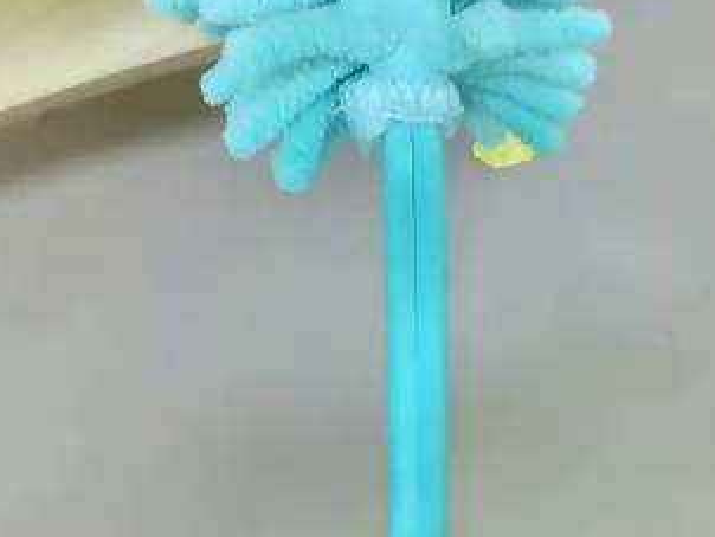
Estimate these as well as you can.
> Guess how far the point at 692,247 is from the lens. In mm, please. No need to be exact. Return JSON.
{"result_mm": 351}
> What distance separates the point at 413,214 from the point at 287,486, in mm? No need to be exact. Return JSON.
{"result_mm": 268}
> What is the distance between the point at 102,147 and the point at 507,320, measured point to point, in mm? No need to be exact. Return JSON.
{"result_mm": 202}
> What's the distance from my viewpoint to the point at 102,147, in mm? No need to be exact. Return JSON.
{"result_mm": 394}
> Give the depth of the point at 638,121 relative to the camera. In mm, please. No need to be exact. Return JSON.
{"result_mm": 355}
